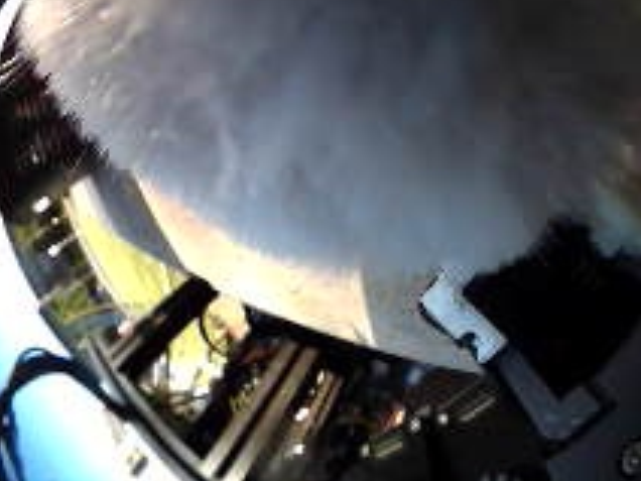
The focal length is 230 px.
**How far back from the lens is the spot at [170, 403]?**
31.9 cm

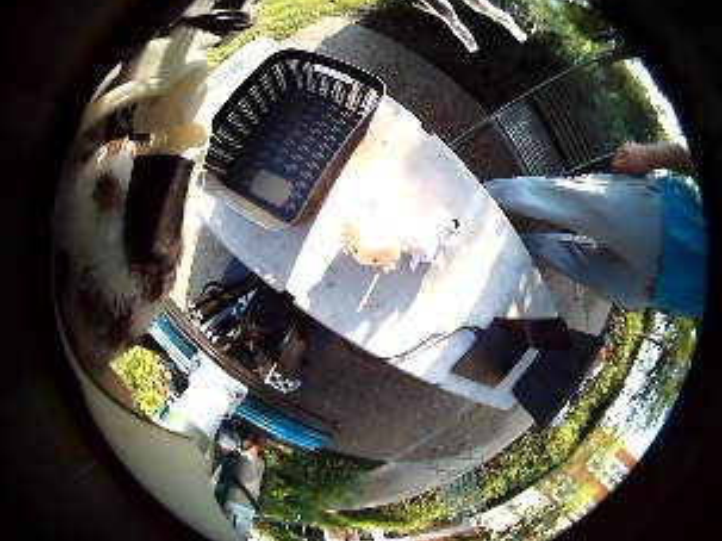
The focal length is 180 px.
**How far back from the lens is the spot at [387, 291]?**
46.8 cm

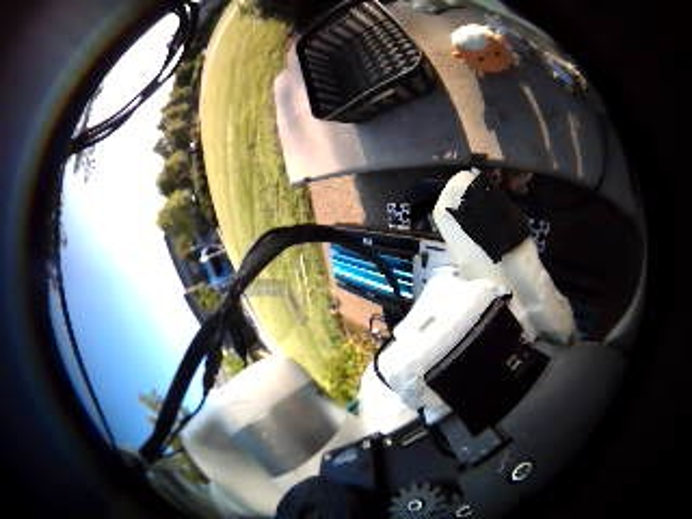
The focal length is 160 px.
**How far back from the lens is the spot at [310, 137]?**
54.3 cm

